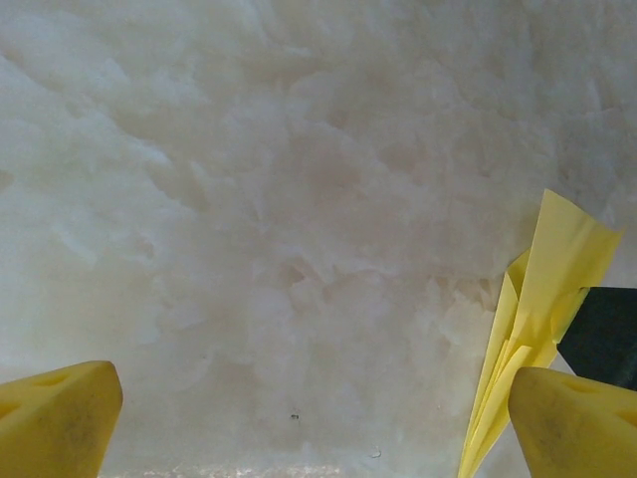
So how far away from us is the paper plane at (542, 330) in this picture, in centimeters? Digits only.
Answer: 27.0
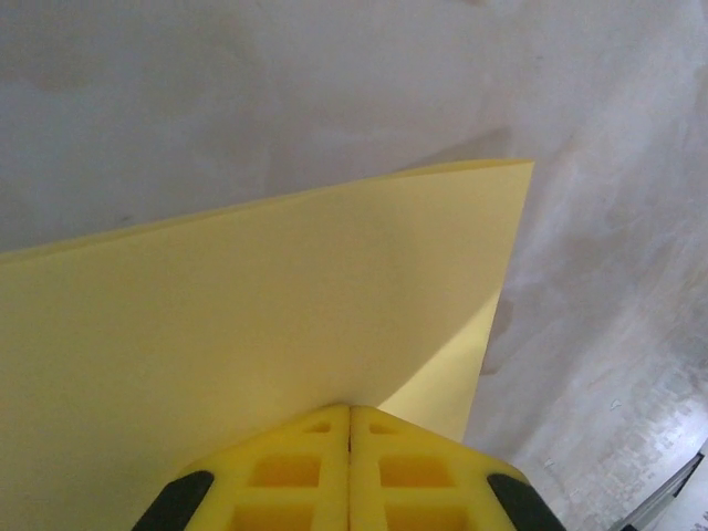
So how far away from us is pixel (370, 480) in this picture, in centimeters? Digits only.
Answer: 6.2
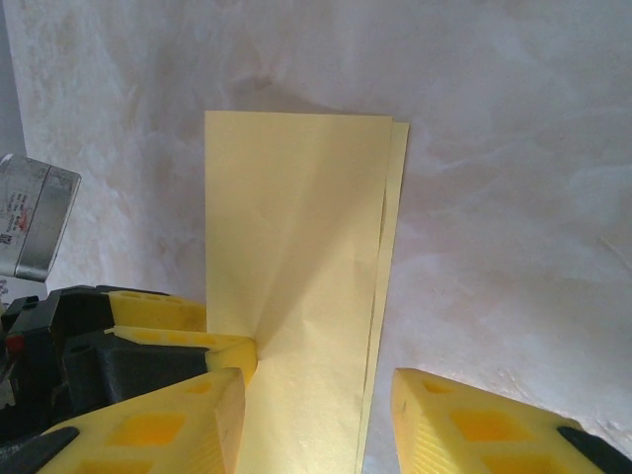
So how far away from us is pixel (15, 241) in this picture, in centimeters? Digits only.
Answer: 13.3
